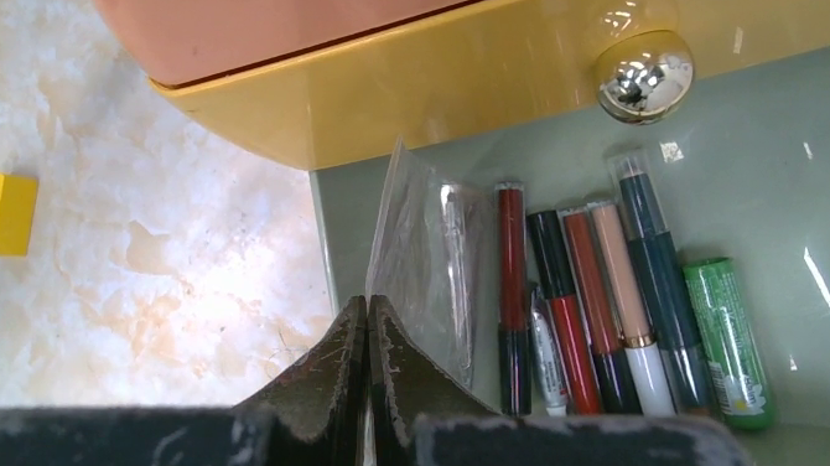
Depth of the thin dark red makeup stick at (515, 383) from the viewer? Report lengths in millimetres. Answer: 237 millimetres
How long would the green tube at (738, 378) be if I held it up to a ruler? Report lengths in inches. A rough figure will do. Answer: 3 inches
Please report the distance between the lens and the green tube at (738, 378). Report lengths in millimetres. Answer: 212 millimetres
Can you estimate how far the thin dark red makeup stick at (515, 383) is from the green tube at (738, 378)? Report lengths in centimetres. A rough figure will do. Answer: 9 centimetres
